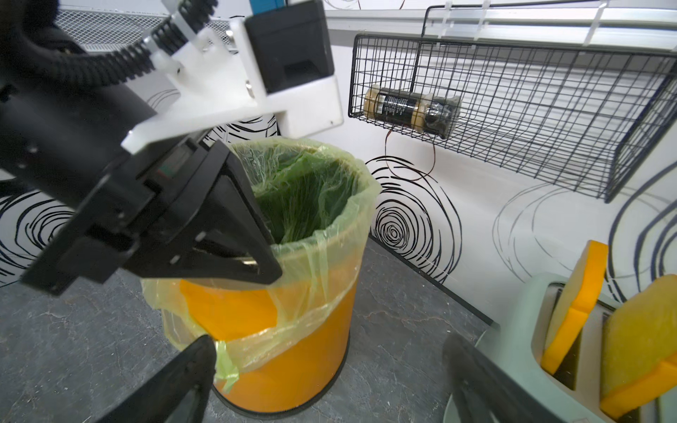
The end-effector-frame vertical offset from the gripper line to the dark bottle at (410, 106) comes out to 6.6 cm up.
The side-to-side move that centers the gripper on the dark bottle at (410, 106) is 8.7 cm right.
